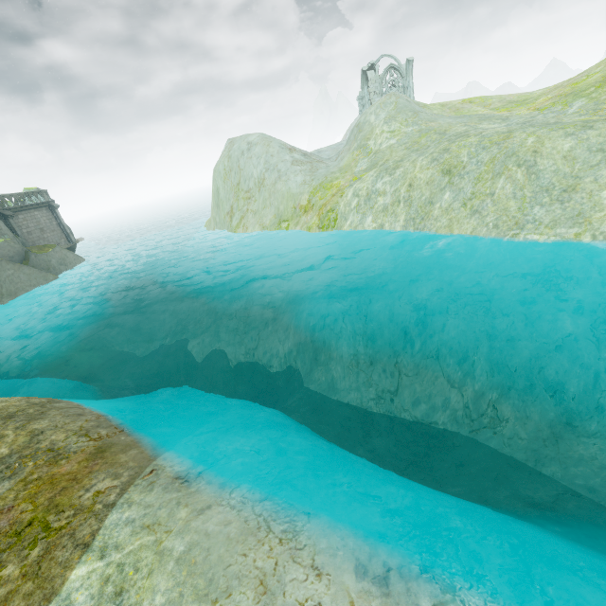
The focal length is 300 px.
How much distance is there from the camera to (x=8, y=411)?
8.15 metres

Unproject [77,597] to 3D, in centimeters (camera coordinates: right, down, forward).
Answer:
(-314, 410, 421)

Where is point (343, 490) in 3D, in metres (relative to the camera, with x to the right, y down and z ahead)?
(0.76, 3.54, 5.71)

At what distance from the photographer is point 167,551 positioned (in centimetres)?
461

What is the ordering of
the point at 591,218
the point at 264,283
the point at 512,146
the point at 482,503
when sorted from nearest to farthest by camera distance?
the point at 482,503
the point at 591,218
the point at 512,146
the point at 264,283

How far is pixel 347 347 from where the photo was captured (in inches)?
613

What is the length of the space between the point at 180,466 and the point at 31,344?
2565cm

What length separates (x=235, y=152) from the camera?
31.7m

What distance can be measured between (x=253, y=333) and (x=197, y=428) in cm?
1420

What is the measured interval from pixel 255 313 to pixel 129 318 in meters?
16.6

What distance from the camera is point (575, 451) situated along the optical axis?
9141 mm

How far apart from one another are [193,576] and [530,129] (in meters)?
20.7

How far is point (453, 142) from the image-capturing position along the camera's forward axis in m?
17.5

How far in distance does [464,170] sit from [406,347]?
978cm

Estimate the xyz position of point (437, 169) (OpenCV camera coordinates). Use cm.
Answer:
(756, -751, 1698)

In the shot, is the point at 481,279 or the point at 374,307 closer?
the point at 481,279

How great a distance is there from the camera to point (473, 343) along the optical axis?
39.5ft

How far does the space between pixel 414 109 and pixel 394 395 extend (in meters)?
22.3

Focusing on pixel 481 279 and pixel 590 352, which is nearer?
pixel 590 352

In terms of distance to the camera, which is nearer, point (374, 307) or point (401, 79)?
point (374, 307)

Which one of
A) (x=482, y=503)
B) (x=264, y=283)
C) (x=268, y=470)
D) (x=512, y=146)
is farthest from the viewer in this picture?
(x=264, y=283)

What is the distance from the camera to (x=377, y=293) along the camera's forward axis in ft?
52.2

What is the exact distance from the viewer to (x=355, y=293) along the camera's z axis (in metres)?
16.8
